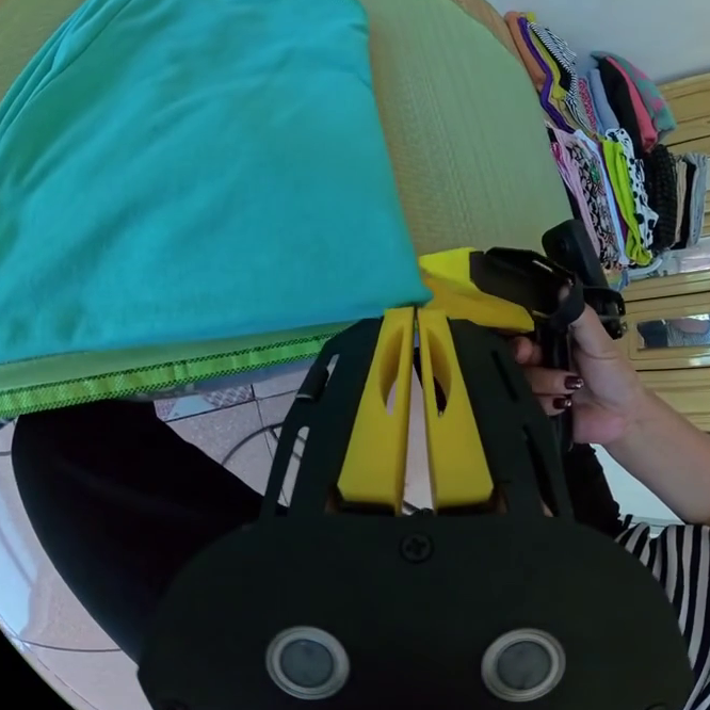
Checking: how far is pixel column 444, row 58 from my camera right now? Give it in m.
0.484 m.
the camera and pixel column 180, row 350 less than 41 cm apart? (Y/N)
Y
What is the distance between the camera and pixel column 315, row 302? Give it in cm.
Roughly 24.8 cm.
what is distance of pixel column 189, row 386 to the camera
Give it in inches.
Looks like 9.5 in.
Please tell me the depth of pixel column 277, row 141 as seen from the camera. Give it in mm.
Approximately 240 mm.
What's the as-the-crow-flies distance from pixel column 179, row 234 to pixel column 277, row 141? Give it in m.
~0.128 m
